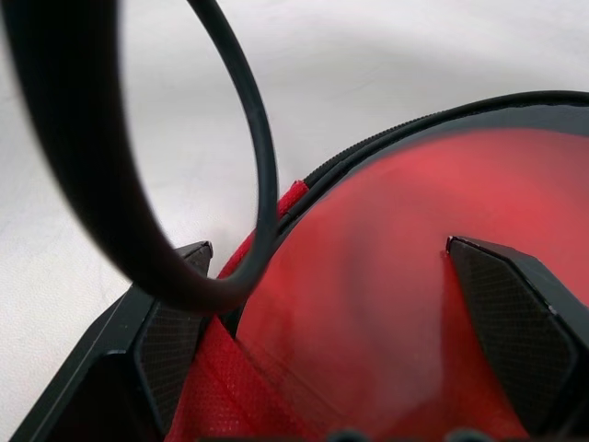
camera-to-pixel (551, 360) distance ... 63 millimetres
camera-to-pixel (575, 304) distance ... 65 millimetres
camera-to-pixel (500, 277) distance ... 78 millimetres
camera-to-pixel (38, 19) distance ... 48 millimetres
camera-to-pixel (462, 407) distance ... 82 millimetres
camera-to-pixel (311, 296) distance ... 97 millimetres
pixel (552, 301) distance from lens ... 66 millimetres
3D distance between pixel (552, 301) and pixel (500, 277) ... 13 millimetres
